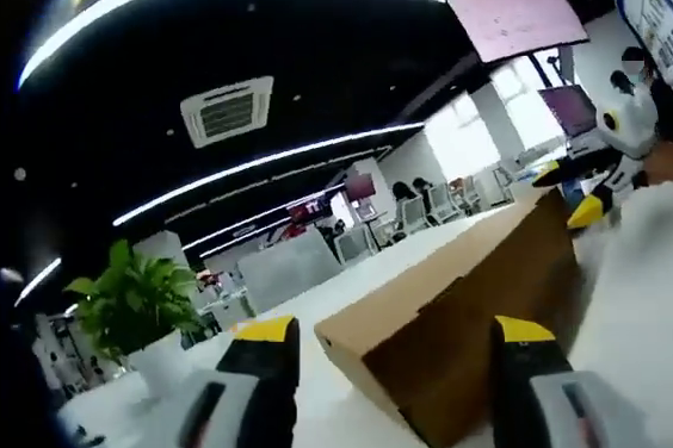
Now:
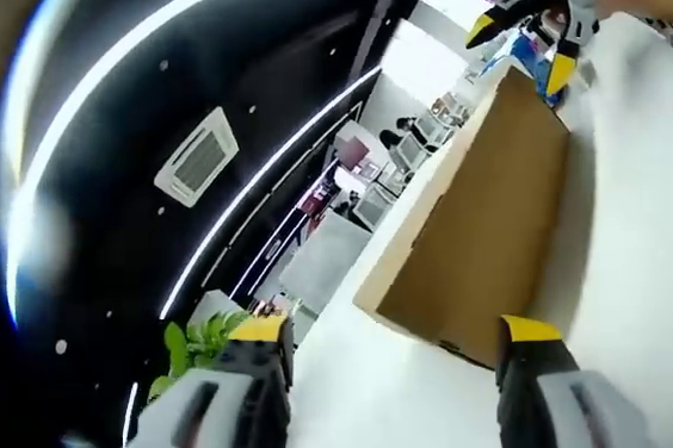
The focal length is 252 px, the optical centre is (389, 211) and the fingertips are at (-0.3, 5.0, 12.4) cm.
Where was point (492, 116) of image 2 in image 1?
[524, 223]
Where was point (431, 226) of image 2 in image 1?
[440, 301]
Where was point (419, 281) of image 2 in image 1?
[411, 345]
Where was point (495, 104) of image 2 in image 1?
[531, 214]
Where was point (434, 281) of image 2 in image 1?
[422, 350]
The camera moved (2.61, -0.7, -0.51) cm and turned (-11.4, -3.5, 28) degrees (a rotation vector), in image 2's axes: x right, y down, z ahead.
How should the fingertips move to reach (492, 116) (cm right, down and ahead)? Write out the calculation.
In image 1: (524, 223)
Lens distortion: too large to triangulate
Depth ≈ 19.0 cm
Right of the camera ≈ 8.7 cm
Down from the camera ≈ -8.1 cm
Offset = (right, down, depth) - fingertips = (8.7, -8.1, 19.0) - (-0.3, 5.0, 12.4) = (9.0, -13.1, 6.6) cm
Between the fingers? no
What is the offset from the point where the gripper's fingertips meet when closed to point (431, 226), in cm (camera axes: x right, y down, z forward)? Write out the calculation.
In image 1: (440, 301)
Lens distortion: too large to triangulate
Depth ≈ 14.4 cm
Right of the camera = (x - centre x) × depth / focal length = (431 - 389) × 14.4 / 252 = 2.4 cm
Down from the camera = (y - centre y) × depth / focal length = (226 - 211) × 14.4 / 252 = 0.9 cm
Offset = (right, down, depth) - fingertips = (2.4, 0.9, 14.4) - (-0.3, 5.0, 12.4) = (2.7, -4.1, 2.0) cm
Between the fingers? no
